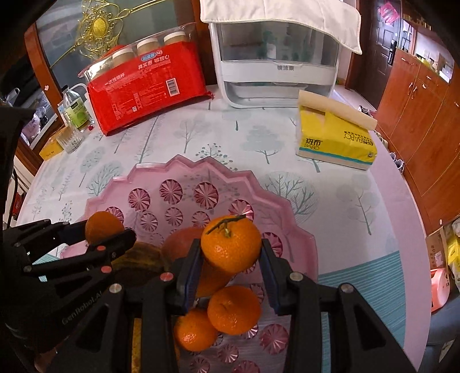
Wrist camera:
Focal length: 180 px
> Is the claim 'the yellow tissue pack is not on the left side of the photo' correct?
yes
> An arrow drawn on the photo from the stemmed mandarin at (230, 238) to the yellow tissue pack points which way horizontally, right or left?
right
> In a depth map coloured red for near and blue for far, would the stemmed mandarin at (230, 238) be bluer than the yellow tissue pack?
no
